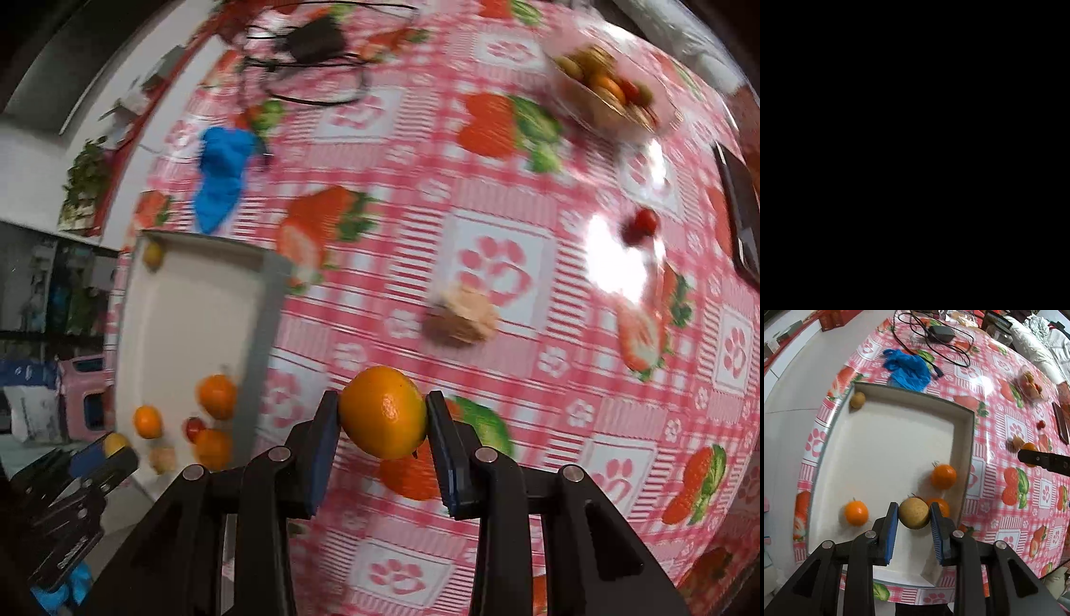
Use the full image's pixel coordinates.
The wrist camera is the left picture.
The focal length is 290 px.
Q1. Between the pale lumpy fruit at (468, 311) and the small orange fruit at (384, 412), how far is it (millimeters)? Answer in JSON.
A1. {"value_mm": 73}

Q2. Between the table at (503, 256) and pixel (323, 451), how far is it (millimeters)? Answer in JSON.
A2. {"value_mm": 151}

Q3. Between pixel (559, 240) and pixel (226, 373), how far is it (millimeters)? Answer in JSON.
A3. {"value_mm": 264}

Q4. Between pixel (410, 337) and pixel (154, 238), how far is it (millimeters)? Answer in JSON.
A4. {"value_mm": 280}

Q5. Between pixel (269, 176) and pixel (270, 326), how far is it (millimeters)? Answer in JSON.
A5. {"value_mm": 136}

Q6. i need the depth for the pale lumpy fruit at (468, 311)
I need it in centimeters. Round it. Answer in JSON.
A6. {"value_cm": 15}

